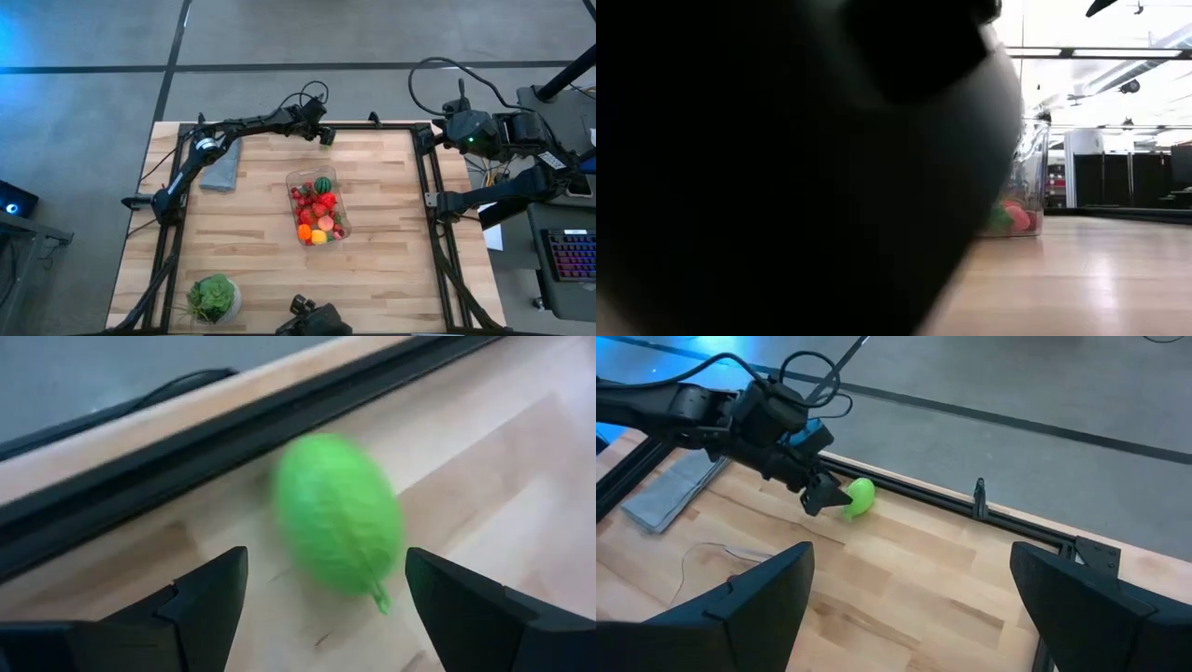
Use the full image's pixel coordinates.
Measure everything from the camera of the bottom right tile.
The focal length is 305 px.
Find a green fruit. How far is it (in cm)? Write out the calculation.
Location: (859, 497)
Edge pixels: (857, 515), (861, 477)
Size in pixels = √((861 - 857)² + (515 - 477)²) = 38 px
Real size ≈ 6.8 cm
Depth = focal length · real size / size in pixels = 305 · 6.8 / 38 = 54.6 cm
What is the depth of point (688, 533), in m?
0.59
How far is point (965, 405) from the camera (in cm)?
186.4
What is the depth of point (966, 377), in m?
2.00
